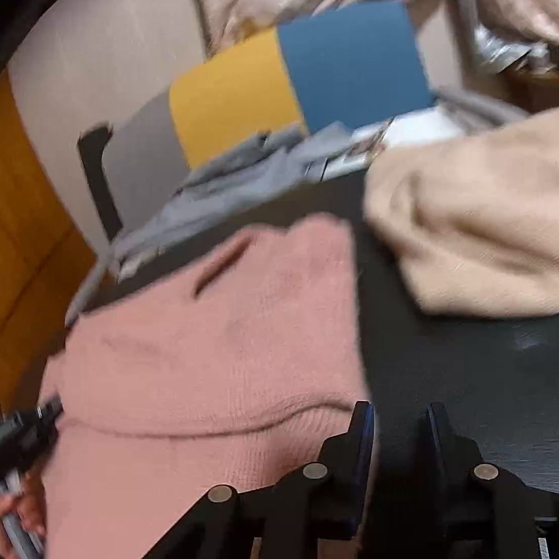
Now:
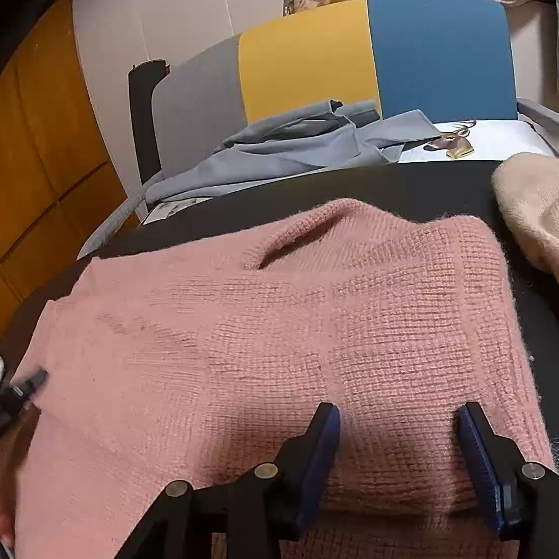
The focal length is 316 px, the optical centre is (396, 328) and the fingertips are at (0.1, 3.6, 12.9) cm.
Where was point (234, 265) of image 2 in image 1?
[175, 297]
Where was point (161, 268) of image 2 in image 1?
[130, 311]
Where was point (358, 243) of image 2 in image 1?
[255, 260]
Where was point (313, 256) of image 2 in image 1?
[228, 279]
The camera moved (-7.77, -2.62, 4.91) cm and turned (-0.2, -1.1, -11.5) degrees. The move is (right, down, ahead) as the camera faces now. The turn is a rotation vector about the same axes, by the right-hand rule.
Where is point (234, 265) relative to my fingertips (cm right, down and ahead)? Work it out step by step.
Same point in image 1: (175, 297)
Lens distortion: too large to triangulate
Depth by eye ~ 18.0 cm
Right of the camera ~ -10.4 cm
Down from the camera ~ -4.0 cm
From the fingertips = (right, down, depth) - fingertips = (-10.4, -4.0, 18.0) - (0.1, 3.6, 12.9) = (-10.5, -7.6, 5.1) cm
Between the fingers? no
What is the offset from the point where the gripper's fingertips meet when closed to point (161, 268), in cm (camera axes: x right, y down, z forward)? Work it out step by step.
Same point in image 1: (130, 311)
Lens distortion: too large to triangulate
Depth by eye ~ 18.9 cm
Right of the camera ~ -18.0 cm
Down from the camera ~ -4.6 cm
From the fingertips = (right, down, depth) - fingertips = (-18.0, -4.6, 18.9) - (0.1, 3.6, 12.9) = (-18.1, -8.2, 6.0) cm
Between the fingers? no
